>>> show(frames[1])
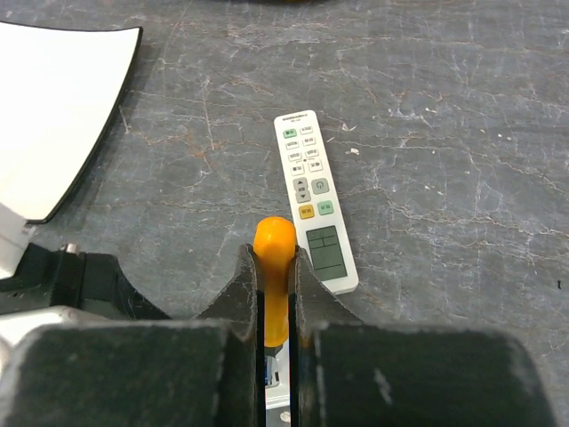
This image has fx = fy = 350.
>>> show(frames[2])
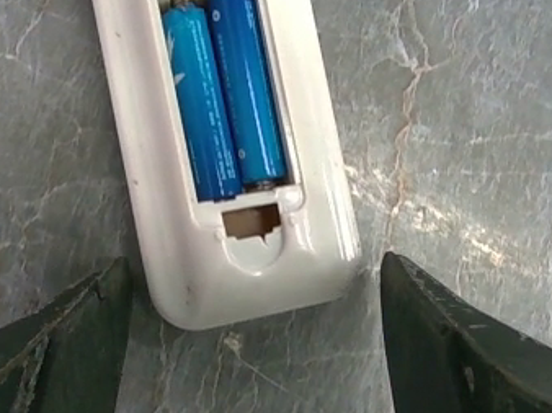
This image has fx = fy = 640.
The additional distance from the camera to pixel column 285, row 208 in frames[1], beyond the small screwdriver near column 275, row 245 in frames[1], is 153 mm.
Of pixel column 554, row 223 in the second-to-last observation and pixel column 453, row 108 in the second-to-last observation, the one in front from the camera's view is pixel column 554, row 223 in the second-to-last observation.
